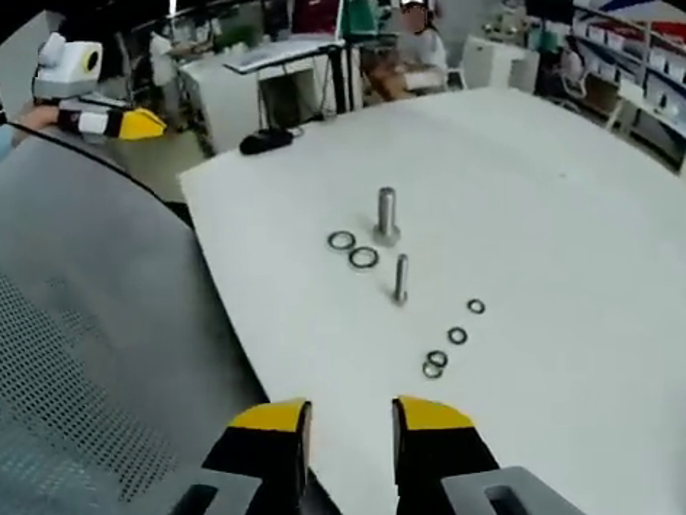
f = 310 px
Who is nearer to the camera, the upright grey metal stud at <387, 213> or the spot at <490, 83>?
Answer: The upright grey metal stud at <387, 213>.
What is the true 3D distance from the spot at <385, 141> to the spot at <183, 191>?
Answer: About 0.398 m.
How far does the camera sit from the spot at <257, 352>?
Answer: About 0.273 m.
The spot at <201, 476> closer than 0.12 m to the lens? Return a boolean.
Answer: True
The spot at <183, 191> vs the spot at <284, 345>, which is nearer the lens?
Answer: The spot at <284, 345>.
closer to camera: the spot at <385, 141> or the spot at <430, 242>?
Answer: The spot at <430, 242>.
